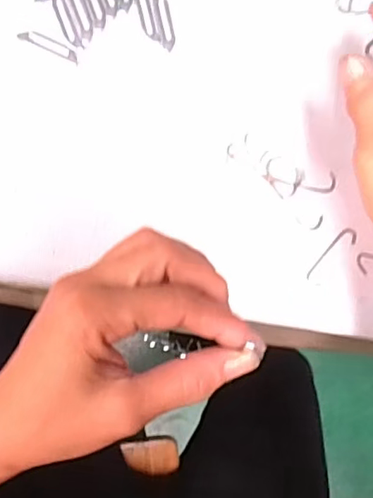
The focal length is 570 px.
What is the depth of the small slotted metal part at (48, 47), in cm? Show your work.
Opposite edges: (17, 34), (78, 60)
True size ≈ 4.1 cm
Size in the image = sqrt((78 - 17)^2 + (60 - 34)^2) = 66 px
Depth = focal length * true size / size in the image = 570 * 4.1 / 66 = 35.4 cm
